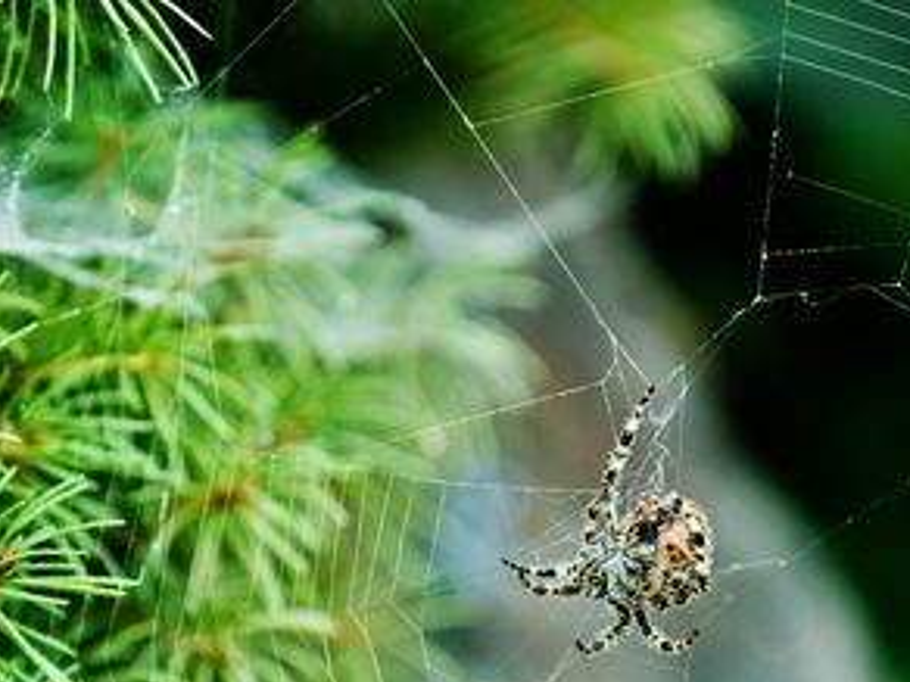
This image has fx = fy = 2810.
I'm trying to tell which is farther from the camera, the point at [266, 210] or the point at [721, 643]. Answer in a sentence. Ranking the point at [266, 210] and the point at [721, 643] by depth, the farther comes out as the point at [721, 643].
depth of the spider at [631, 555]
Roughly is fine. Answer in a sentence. The camera is separated from the spider at [631, 555] by 25cm.
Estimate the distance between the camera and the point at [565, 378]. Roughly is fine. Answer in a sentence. The camera depth at the point at [565, 378] is 25cm.
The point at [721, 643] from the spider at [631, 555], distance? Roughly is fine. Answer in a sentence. The 3D distance between the point at [721, 643] and the spider at [631, 555] comes to 3cm.
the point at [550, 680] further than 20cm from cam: Yes.
